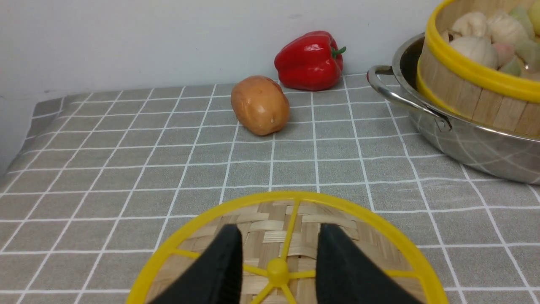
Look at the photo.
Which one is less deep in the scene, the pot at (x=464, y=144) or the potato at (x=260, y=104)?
The pot.
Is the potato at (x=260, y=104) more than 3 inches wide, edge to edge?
No.
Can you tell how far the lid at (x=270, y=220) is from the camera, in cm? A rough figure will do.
30 centimeters.
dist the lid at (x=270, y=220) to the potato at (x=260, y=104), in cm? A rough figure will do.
13 centimeters.
